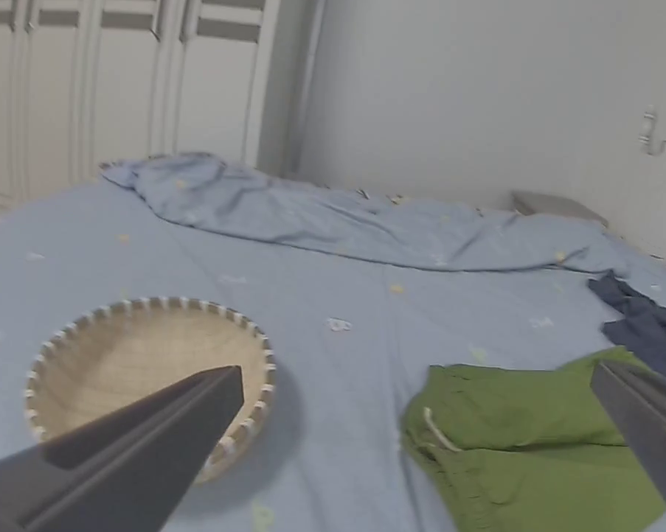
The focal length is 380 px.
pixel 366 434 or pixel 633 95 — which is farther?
pixel 633 95

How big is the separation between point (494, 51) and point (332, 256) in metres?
1.410

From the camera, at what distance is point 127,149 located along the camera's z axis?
143.4 cm

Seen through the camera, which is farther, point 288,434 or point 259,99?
point 259,99

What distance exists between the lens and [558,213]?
60.19 inches

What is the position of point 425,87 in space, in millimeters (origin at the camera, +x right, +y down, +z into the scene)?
(425, -854, 1657)

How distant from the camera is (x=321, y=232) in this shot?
937mm

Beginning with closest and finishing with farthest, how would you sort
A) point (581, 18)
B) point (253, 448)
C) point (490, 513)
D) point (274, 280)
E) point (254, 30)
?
point (490, 513) → point (253, 448) → point (274, 280) → point (254, 30) → point (581, 18)

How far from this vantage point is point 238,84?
1282mm

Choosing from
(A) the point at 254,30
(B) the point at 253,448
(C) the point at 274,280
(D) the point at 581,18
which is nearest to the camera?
(B) the point at 253,448

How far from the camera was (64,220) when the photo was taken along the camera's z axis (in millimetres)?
843

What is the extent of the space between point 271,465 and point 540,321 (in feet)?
1.916

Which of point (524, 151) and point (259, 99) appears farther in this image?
point (524, 151)

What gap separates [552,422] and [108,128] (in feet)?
5.577

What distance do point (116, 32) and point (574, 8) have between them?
2.107 metres

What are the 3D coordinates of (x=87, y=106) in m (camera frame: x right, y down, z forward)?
(-1.028, -0.588, 1.370)

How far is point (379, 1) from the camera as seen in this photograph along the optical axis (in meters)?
1.502

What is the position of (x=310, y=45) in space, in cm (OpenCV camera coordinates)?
(-14.2, -102.2, 161.8)

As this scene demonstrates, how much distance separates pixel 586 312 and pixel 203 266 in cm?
83.2

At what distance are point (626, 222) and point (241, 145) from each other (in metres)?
1.582

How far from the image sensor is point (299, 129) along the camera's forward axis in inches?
71.23

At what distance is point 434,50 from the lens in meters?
1.572

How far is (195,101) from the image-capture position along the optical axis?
1325mm
